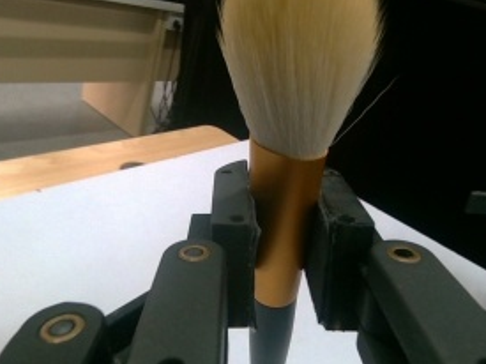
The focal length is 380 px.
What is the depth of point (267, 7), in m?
0.072
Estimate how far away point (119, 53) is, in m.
1.780
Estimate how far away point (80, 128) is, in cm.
206.0
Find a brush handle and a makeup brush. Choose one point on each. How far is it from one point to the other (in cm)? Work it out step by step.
Brush handle: pixel (274, 318), depth ≈ 10.6 cm
Makeup brush: pixel (301, 23), depth ≈ 7.2 cm
Offset across the image ≈ 6.7 cm
Depth offset = 10.6 − 7.2 = 3.4 cm
Straight-line distance = √(offset across the image² + depth offset²) = √(6.7² + 3.4²) = 7.5 cm
